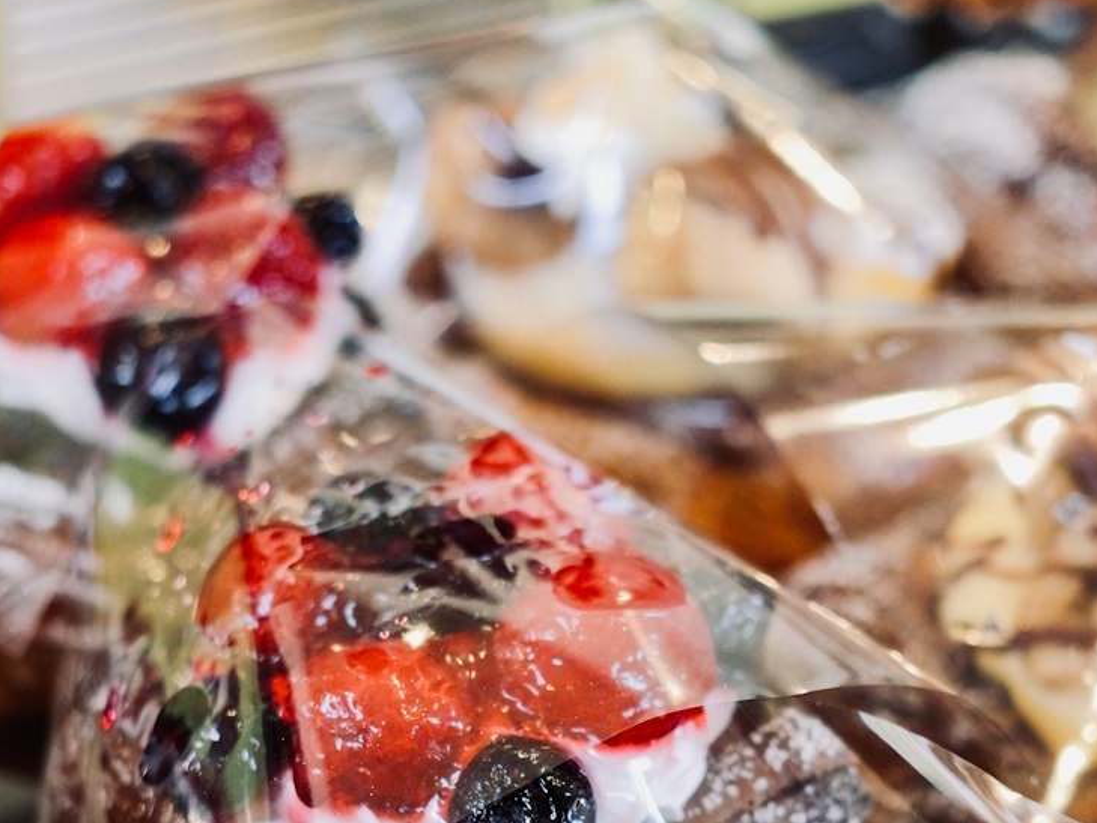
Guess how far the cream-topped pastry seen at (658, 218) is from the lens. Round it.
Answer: Around 20 inches.
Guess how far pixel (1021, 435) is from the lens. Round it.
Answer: Around 18 inches.
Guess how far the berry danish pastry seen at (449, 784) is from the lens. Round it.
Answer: Around 15 inches.
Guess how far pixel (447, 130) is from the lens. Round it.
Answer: Around 21 inches.
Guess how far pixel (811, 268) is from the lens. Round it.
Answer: Around 20 inches.
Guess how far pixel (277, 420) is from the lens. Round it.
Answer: Around 17 inches.
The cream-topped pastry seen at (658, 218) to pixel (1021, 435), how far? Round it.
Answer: Around 3 inches.
